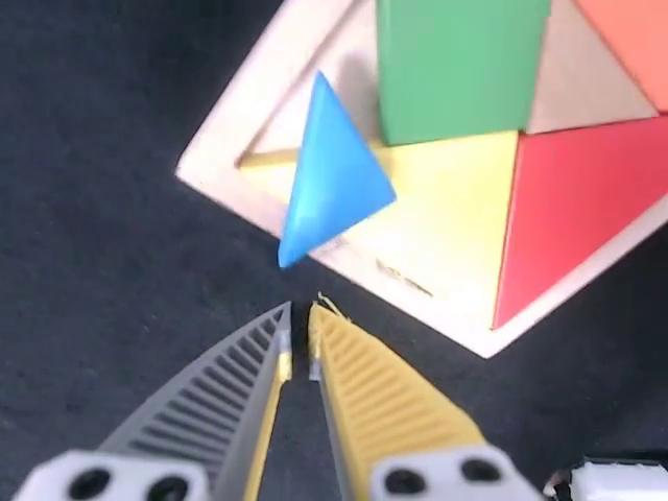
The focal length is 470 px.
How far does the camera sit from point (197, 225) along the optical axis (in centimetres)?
12.9

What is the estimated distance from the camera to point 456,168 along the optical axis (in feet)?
0.412

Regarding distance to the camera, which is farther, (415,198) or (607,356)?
(607,356)

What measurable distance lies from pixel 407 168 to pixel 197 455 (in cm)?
8.3

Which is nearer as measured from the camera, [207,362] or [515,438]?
[207,362]

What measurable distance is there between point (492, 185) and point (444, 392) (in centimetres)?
9.2

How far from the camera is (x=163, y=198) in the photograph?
123 mm

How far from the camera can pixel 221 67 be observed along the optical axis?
0.107 m

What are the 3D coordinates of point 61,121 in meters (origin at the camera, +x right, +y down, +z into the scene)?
(-0.060, -0.028, 0.109)

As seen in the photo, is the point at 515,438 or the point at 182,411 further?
the point at 515,438

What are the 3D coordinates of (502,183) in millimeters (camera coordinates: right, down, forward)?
(49, -17, 130)

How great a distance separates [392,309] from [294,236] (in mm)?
55

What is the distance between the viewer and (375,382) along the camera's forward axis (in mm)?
99

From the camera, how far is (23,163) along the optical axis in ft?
0.373

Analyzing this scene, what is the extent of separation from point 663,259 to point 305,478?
0.161 m

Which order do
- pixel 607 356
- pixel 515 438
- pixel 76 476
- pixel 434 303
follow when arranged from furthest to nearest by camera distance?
pixel 515 438
pixel 607 356
pixel 434 303
pixel 76 476

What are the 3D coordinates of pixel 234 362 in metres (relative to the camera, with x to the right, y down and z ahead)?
(-0.019, 0.026, 0.103)

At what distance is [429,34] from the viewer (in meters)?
0.106

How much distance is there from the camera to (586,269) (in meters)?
0.152

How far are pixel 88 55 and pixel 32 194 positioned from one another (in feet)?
0.127

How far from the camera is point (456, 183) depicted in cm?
12.8

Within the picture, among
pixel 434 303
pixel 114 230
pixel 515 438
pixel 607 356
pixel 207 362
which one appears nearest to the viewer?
pixel 207 362

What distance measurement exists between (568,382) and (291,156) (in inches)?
5.87
